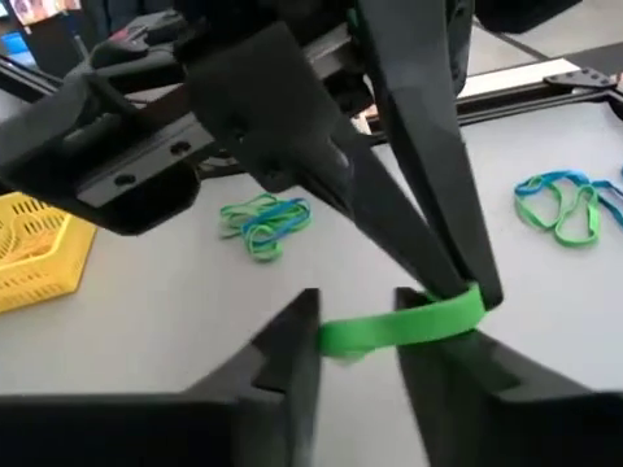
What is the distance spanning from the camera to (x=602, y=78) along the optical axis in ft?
1.712

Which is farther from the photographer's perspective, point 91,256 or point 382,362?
point 91,256

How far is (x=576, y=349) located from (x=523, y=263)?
82 millimetres

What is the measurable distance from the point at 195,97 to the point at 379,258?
28.9cm

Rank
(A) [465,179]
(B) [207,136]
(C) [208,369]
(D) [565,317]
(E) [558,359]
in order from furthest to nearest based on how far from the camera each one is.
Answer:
1. (D) [565,317]
2. (E) [558,359]
3. (B) [207,136]
4. (A) [465,179]
5. (C) [208,369]

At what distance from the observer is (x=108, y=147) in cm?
13.3

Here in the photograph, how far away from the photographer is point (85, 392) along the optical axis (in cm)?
31.7

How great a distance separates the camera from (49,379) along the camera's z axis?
335mm

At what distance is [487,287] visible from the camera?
0.092 meters

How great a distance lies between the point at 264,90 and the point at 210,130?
0.061 feet

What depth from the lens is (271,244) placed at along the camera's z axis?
41.2 centimetres

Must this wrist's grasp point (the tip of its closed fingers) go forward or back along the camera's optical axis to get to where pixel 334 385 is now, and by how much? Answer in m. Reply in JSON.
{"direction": "forward", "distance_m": 0.174}

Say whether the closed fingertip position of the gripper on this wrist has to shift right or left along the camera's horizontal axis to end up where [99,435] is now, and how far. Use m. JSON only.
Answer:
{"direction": "left", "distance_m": 0.031}

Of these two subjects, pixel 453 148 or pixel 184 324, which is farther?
pixel 184 324

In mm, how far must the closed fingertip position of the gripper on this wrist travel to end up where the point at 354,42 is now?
74

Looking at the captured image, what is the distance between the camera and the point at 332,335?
0.093m

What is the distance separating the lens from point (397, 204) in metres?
0.095

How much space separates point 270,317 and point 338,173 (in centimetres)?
3.7

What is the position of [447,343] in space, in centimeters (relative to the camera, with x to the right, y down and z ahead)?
(2.9, 2.3, 8.8)

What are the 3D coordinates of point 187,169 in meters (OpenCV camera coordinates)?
(-0.046, -0.024, 0.157)

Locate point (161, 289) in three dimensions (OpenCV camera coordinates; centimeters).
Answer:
(-13.9, 5.2, 39.4)

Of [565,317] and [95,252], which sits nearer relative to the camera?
[565,317]

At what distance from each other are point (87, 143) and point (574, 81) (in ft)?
1.955

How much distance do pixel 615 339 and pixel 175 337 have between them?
318 mm

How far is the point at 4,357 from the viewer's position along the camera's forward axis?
0.365 meters

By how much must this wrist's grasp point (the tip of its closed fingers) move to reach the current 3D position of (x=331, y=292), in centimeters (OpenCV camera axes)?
(0.4, 3.1, 24.1)

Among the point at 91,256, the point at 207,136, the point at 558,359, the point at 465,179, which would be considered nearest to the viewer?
the point at 465,179
